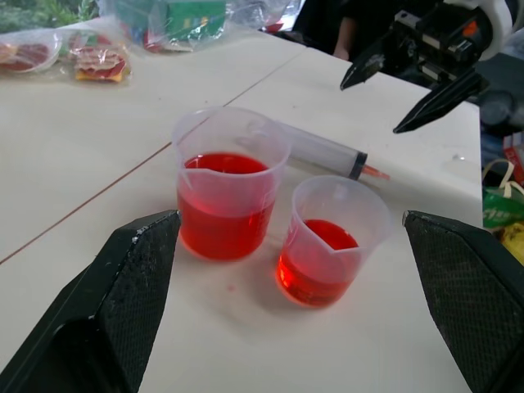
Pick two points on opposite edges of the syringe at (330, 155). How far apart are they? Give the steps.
True size ≈ 3.6 cm
Edges: (326, 169), (336, 142)
Size in the image = √((336 - 326)² + (169 - 142)²) = 29 px
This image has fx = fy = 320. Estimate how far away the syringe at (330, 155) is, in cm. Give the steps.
Distance from the camera = focal length × true size / size in the image = 320 × 3.6 / 29 = 39.7 cm
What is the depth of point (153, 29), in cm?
53.6
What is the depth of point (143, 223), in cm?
8.2
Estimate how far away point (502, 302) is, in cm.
6.1
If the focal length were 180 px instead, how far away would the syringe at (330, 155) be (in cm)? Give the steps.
Distance from the camera = focal length × true size / size in the image = 180 × 3.6 / 29 = 22.3 cm
